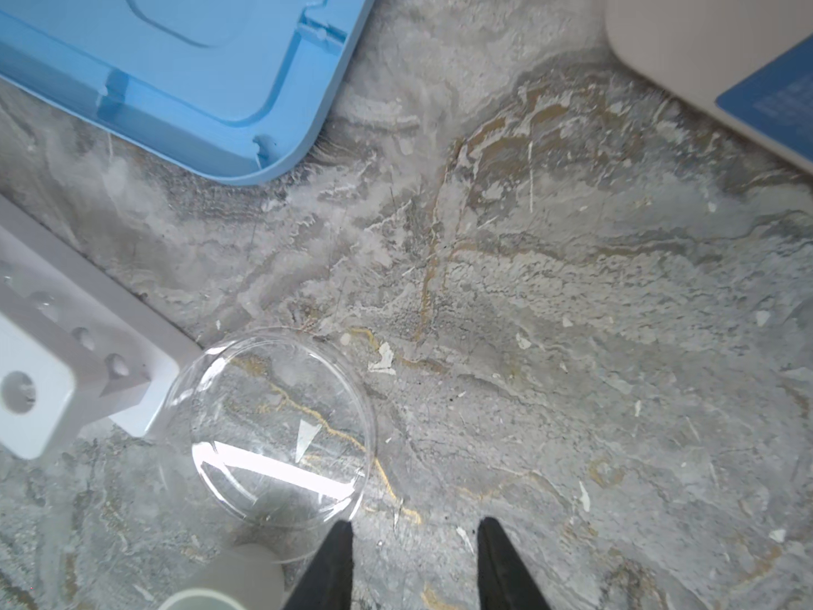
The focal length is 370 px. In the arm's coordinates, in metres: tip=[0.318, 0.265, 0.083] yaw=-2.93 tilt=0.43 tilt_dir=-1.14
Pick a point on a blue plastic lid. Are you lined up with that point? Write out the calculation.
Blue plastic lid: pixel (212, 79)
Going straight down, the gripper lands at: (425, 441)
Error right in the image ≈ -0.088 m
Error up in the image ≈ 0.143 m
Image right, in the arm's axes = (cos(yaw), sin(yaw)) = (cos(-2.93), sin(-2.93)) = (-0.978, -0.210)
Image up, in the arm's axes = (-sin(yaw), cos(yaw)) = (0.210, -0.978)
Move = error right × image right + error up × image up = -0.088 × (-0.978, -0.210) + 0.143 × (0.210, -0.978) = (0.116, -0.121) m
Target = tip + move = (0.318, 0.265) + (0.116, -0.121) = (0.434, 0.144) m
Length of the move = √(0.116² + (-0.121)²) = 0.168 m
Lined up (within 0.02 m)? 0.168 ≥ 0.02, so no
